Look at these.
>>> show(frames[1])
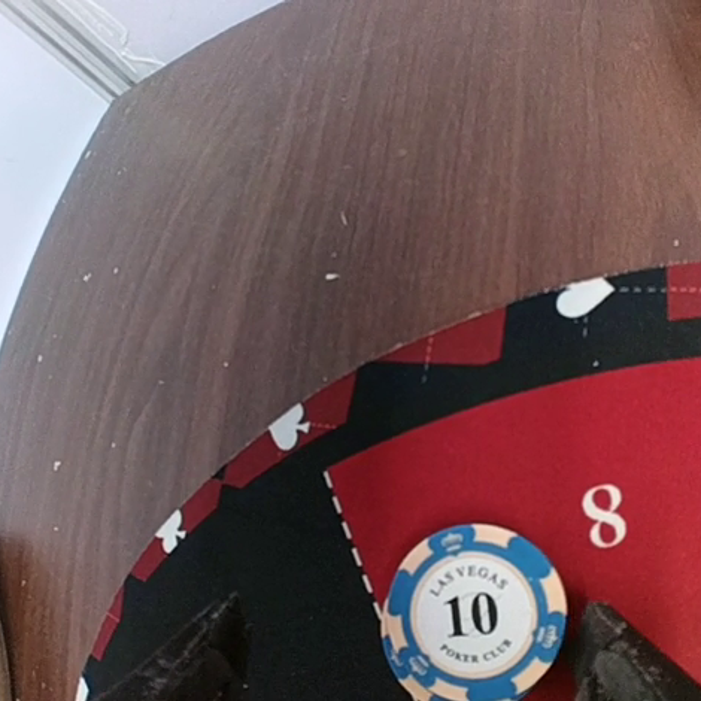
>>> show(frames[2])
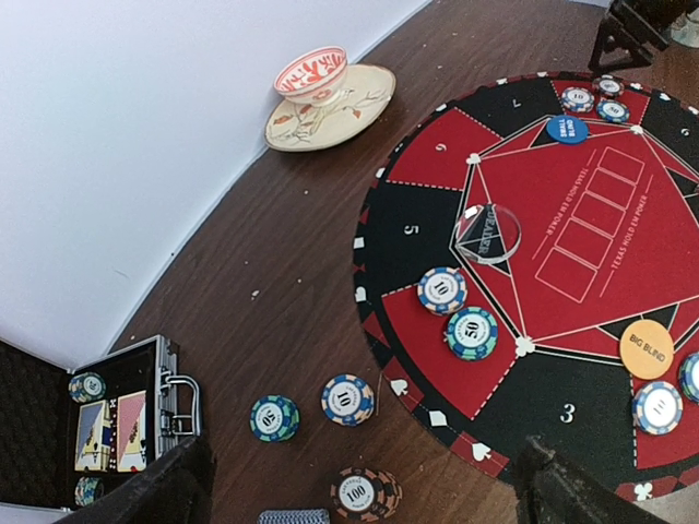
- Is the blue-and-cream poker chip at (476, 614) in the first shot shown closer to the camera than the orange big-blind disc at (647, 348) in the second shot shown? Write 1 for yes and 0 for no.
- 1
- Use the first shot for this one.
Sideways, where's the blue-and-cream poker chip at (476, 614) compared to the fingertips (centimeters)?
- right 1.4 cm
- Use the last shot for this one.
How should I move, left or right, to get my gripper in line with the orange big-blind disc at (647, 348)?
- right
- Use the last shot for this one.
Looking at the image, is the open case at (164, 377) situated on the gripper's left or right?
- left
